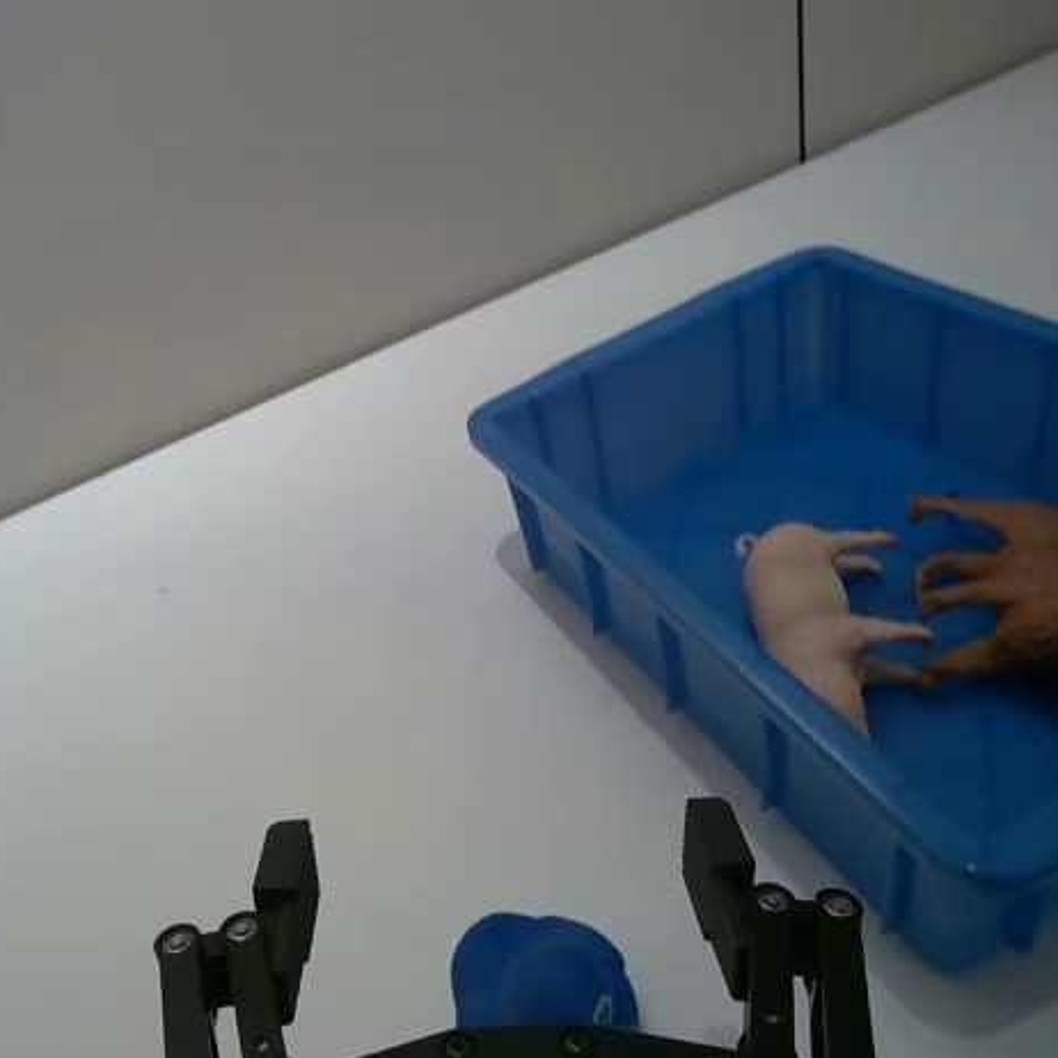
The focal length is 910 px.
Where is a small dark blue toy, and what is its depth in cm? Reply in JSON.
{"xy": [543, 974], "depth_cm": 21.2}
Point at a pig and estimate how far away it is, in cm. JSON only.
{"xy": [811, 630], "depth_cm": 27.8}
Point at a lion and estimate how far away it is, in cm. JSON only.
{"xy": [1043, 630], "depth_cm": 25.4}
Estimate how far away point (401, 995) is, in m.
0.258
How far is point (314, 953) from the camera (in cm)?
27.4
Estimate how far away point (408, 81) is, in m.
0.503
